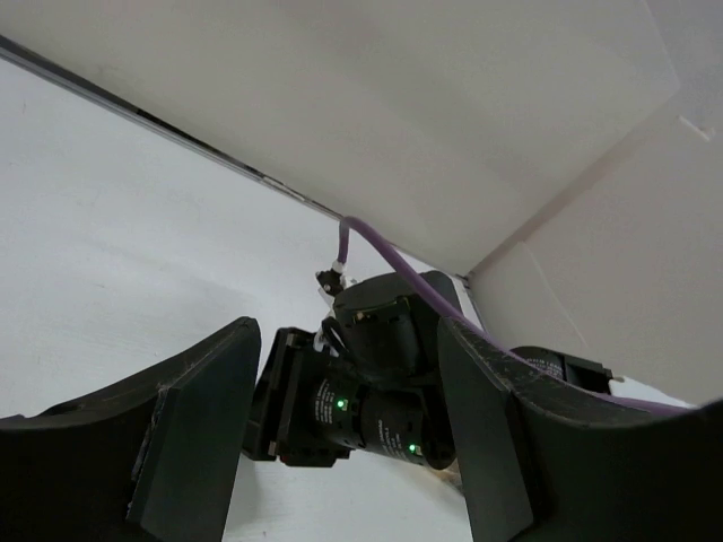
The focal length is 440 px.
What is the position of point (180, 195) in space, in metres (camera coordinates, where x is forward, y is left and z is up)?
(0.537, 0.225, 0.100)

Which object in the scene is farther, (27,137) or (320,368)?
(27,137)

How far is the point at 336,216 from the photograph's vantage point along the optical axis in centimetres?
79.8

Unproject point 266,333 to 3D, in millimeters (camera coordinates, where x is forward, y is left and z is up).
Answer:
(494, 110, -63)

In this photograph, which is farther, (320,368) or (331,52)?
(331,52)

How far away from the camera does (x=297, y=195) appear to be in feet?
2.452

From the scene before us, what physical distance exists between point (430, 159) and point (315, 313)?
36.8 cm

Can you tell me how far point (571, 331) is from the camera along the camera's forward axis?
84.2 cm

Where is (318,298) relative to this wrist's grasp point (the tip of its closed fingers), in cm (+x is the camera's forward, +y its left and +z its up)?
(44.6, 5.7, -1.2)

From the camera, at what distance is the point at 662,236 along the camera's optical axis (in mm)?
768

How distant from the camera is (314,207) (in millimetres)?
777

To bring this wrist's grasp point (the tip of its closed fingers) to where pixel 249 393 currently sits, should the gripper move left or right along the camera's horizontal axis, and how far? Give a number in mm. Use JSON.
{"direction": "left", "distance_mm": 30}

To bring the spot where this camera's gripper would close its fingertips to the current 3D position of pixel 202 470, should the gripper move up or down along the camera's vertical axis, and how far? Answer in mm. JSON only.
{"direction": "down", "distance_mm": 27}

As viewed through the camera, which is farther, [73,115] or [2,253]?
[73,115]

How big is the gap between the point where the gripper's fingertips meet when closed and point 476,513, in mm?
70

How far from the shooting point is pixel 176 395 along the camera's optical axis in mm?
85

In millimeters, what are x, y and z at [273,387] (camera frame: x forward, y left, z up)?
(326, 67, -81)

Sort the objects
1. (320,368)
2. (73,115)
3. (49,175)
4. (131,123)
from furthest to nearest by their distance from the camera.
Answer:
(131,123) > (73,115) > (49,175) > (320,368)

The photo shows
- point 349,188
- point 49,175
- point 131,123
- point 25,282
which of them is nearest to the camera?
point 25,282

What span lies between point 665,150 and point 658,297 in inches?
10.96

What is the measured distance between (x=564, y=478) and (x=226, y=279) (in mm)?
482

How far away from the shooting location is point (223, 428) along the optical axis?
11.1 cm

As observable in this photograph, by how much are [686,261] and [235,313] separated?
2.376ft

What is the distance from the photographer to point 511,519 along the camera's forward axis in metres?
0.077

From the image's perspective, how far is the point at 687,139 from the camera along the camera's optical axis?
2.564ft

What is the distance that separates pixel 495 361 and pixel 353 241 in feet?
2.209

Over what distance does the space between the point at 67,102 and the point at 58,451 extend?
23.14 inches
